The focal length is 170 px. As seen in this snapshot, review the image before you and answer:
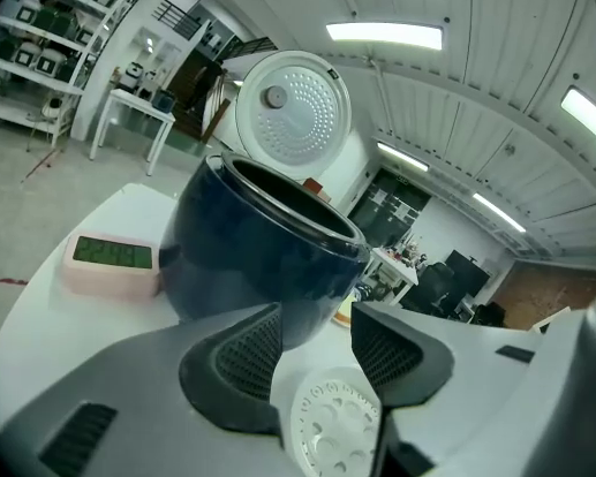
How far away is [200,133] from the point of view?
11.814 feet

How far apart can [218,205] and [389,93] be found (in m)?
3.200

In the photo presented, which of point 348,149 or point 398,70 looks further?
point 348,149

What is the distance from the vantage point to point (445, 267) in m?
1.970

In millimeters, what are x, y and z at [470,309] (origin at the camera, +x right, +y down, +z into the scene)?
(3897, 1791, 2795)

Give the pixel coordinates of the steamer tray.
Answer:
[334, 437]

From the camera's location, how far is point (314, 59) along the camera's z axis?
232 mm

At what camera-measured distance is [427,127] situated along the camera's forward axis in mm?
2041

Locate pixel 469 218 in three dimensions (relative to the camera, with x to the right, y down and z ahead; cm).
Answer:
(432.4, -40.0, 317.4)

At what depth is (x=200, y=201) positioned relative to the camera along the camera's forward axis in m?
0.144

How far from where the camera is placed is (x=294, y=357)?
0.272 m

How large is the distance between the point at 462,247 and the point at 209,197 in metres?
5.345

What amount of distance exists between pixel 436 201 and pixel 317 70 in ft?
16.472

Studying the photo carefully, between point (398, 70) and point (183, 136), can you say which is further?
point (183, 136)

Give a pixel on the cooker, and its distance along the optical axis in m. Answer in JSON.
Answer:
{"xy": [259, 258], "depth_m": 0.138}

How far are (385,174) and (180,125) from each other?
5.458 metres

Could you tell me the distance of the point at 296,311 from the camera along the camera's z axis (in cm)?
16.2

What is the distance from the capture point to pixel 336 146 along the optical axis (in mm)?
377

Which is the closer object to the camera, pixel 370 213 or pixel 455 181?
pixel 455 181
